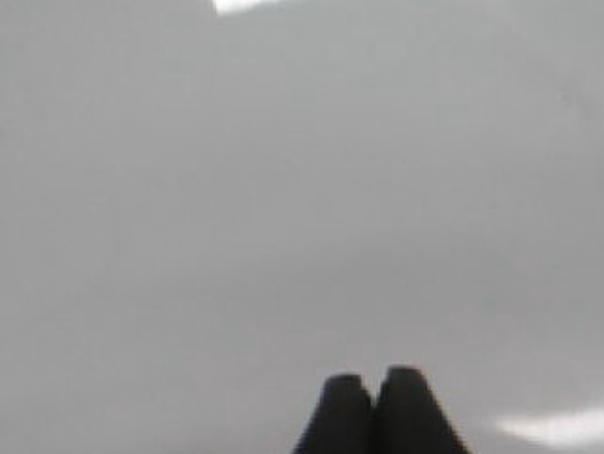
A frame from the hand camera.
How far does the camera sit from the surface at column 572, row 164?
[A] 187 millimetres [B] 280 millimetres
[B] 280 millimetres
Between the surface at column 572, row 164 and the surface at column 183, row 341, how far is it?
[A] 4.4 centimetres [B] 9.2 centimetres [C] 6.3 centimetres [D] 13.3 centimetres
[D] 13.3 centimetres
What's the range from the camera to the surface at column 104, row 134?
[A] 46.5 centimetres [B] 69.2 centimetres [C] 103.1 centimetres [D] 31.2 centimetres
[D] 31.2 centimetres
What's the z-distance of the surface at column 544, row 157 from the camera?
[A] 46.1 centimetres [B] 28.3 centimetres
[B] 28.3 centimetres
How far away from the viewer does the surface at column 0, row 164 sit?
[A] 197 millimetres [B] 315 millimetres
[B] 315 millimetres
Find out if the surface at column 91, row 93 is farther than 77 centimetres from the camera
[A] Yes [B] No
[B] No
